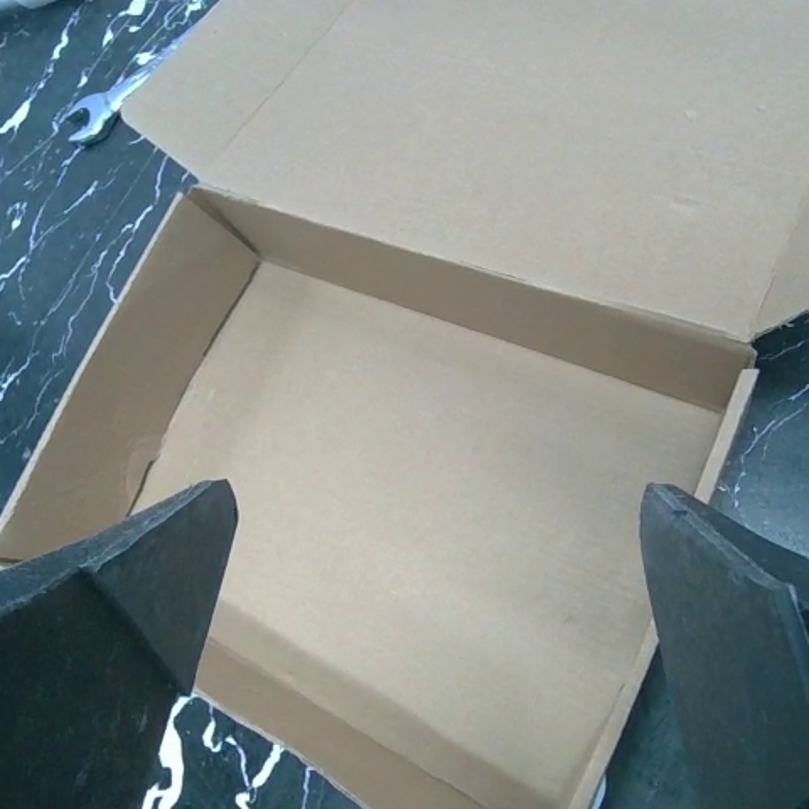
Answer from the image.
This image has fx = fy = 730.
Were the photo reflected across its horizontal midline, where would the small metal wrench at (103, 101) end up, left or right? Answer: Left.
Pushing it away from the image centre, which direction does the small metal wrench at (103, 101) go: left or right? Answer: Left.
